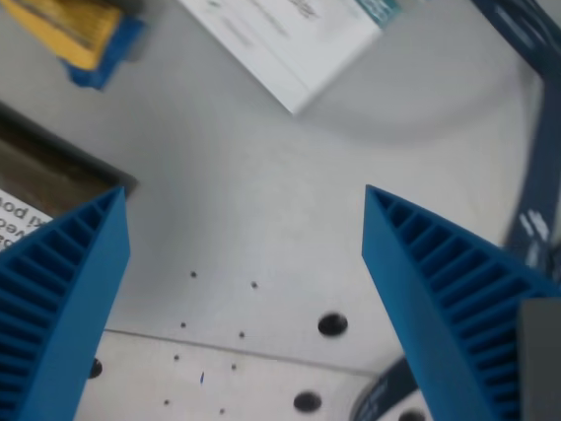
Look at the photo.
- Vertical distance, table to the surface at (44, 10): 3 centimeters
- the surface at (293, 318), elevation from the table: 0 centimeters
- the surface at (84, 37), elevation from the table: 3 centimeters
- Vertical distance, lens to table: 29 centimeters
